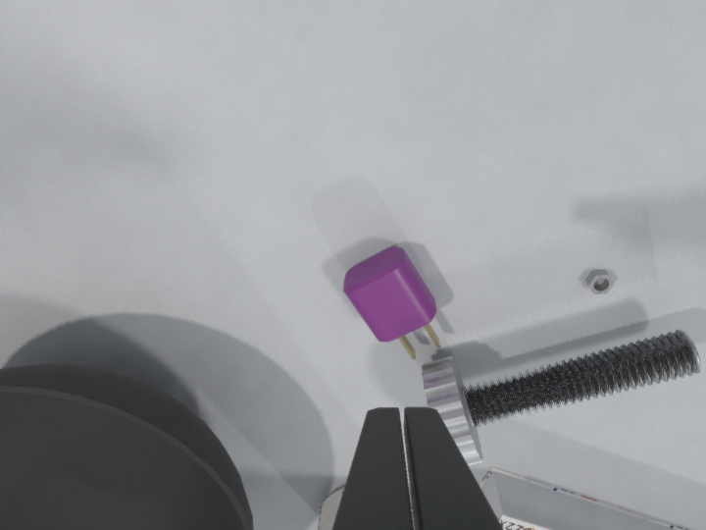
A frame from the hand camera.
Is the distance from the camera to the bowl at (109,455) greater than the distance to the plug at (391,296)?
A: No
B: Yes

B: Yes

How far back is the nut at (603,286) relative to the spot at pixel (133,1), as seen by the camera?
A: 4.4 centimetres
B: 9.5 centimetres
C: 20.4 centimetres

A: 4.4 centimetres

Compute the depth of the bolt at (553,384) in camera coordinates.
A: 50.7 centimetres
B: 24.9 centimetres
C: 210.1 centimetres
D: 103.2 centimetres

B: 24.9 centimetres

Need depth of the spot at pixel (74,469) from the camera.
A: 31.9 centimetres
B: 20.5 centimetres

A: 31.9 centimetres

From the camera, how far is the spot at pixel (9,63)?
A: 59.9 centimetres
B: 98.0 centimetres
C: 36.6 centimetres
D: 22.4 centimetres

D: 22.4 centimetres

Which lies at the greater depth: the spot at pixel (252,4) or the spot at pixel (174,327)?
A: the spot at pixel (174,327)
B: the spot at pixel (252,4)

A: the spot at pixel (174,327)

